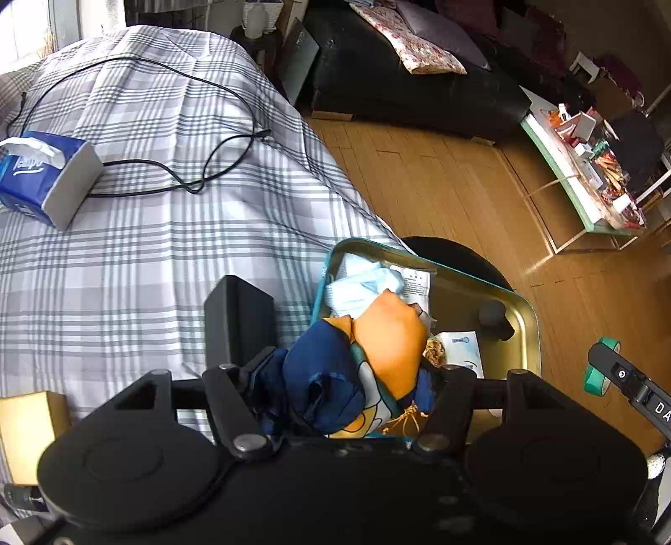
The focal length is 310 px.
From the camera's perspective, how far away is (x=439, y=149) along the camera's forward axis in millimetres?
1184

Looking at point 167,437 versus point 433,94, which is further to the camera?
point 433,94

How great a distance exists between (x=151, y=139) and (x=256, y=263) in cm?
24.1

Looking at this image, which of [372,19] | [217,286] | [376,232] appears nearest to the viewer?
[217,286]

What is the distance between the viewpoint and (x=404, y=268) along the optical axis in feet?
1.160

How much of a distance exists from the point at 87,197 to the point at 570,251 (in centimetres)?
167.9

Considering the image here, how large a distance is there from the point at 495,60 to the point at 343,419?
2.171 metres

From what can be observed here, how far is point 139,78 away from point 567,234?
1687 millimetres

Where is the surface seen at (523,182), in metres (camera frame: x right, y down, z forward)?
(0.876, -0.456, 1.304)

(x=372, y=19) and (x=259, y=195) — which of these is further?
(x=372, y=19)

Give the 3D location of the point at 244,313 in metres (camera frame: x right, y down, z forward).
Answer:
(-0.077, 0.029, 0.234)

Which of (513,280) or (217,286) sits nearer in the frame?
(217,286)

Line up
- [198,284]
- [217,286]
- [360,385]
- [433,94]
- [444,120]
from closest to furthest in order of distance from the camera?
[360,385] < [217,286] < [198,284] < [433,94] < [444,120]

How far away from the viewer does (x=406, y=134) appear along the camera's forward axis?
1158 millimetres

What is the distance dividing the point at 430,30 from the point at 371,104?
0.406 metres

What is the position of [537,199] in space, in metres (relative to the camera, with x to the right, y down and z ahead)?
(0.936, -0.368, 1.273)

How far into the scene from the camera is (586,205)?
96.2 centimetres

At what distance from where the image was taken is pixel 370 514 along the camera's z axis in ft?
0.138

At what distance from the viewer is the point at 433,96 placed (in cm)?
99.5

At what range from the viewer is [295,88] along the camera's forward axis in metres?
0.928

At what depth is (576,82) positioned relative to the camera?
1.985 m

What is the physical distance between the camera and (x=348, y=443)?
0.201 feet

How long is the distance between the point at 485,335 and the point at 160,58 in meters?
0.727
